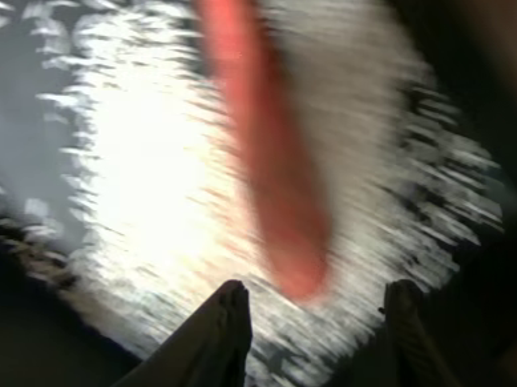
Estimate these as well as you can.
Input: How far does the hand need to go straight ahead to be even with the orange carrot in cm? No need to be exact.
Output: 5 centimeters.
